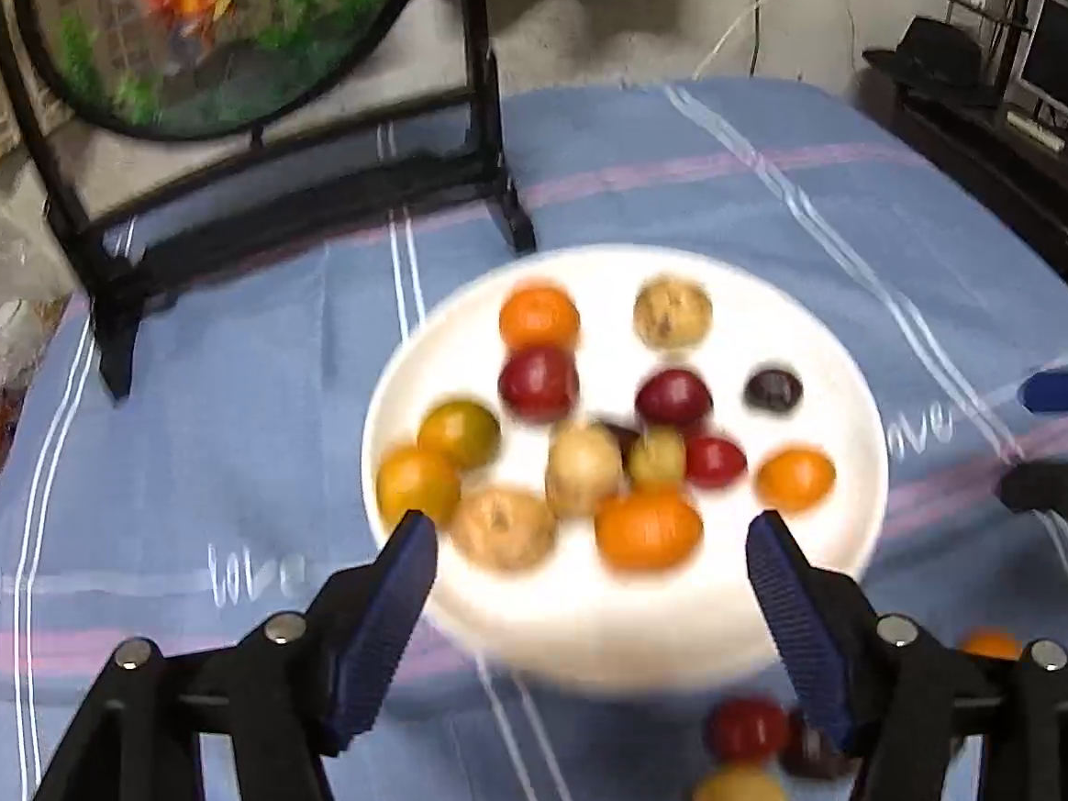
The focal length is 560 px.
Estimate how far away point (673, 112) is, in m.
0.53
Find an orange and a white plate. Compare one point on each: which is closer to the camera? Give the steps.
Orange: pixel (535, 313), depth ≈ 30.0 cm
White plate: pixel (586, 628), depth ≈ 22.2 cm
Depths: 22.2 < 30.0
Closer to the camera: white plate
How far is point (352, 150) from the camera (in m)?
0.51
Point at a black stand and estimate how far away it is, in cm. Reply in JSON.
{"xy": [331, 201], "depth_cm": 38.5}
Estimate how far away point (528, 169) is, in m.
0.47
